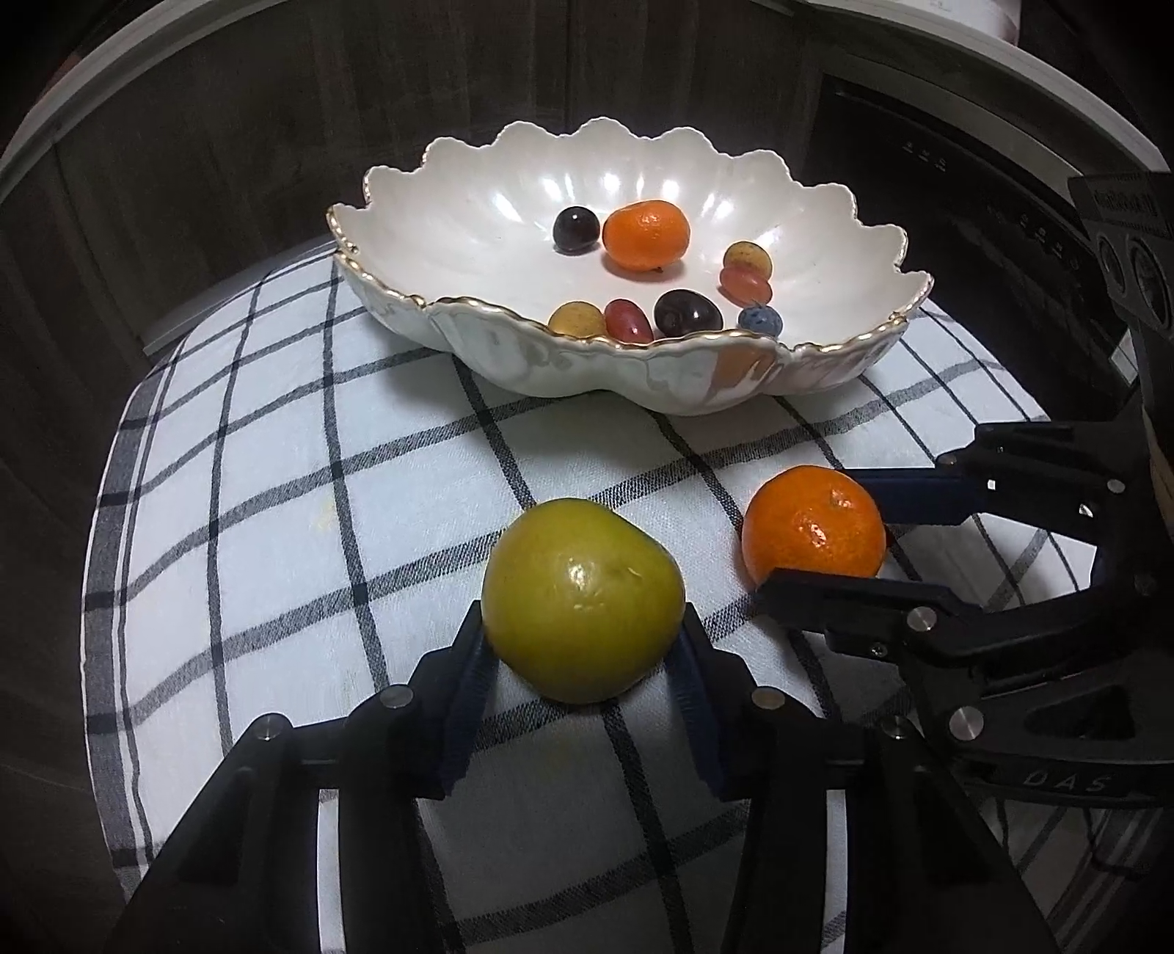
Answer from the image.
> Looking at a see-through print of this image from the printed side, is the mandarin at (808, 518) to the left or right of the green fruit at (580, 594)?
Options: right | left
right
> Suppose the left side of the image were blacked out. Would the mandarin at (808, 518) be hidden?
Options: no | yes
no
